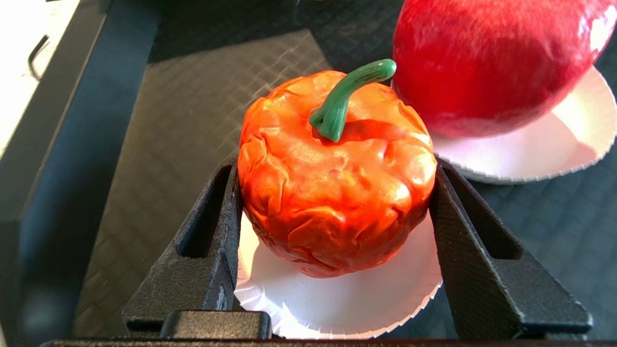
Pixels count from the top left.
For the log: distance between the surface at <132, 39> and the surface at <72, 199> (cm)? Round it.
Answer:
About 12 cm.
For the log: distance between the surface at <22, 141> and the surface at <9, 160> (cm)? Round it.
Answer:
About 1 cm.
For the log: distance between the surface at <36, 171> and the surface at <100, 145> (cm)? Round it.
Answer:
About 4 cm.
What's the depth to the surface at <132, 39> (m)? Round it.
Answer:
Maybe 0.22 m.
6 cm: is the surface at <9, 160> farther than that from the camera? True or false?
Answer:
true
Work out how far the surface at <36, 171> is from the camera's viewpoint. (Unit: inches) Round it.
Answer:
Approximately 6 in.
